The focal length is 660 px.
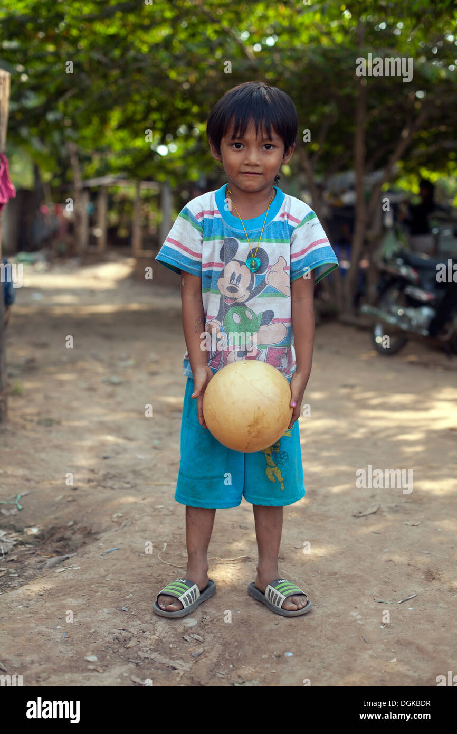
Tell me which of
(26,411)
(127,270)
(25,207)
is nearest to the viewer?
(26,411)

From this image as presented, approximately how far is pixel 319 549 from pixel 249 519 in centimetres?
47

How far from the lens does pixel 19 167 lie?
41.7 metres

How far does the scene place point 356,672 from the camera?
2.03 m

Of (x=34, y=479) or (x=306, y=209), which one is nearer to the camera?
(x=306, y=209)

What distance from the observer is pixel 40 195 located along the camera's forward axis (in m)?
25.3

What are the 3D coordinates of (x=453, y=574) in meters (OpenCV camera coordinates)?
(0.91, 0.84, 2.66)

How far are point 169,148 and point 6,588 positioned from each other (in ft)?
34.4

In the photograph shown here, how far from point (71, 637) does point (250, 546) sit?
97cm

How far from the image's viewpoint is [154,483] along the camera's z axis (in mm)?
3715

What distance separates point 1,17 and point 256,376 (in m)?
7.64

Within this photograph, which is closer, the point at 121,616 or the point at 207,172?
the point at 121,616

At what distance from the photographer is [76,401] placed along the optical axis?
542 centimetres

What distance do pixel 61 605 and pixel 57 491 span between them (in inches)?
50.6

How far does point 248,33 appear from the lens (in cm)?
840

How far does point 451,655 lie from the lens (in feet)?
6.93

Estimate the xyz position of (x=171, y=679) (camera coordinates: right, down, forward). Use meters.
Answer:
(-0.17, 0.95, 2.01)

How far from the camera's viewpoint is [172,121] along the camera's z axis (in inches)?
377

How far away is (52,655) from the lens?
2.10 metres

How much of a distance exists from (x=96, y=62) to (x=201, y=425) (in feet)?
22.9

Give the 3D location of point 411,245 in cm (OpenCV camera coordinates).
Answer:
(246, -163, 886)

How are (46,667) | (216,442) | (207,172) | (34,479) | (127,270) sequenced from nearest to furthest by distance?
(46,667), (216,442), (34,479), (207,172), (127,270)

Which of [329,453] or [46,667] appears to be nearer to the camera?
[46,667]
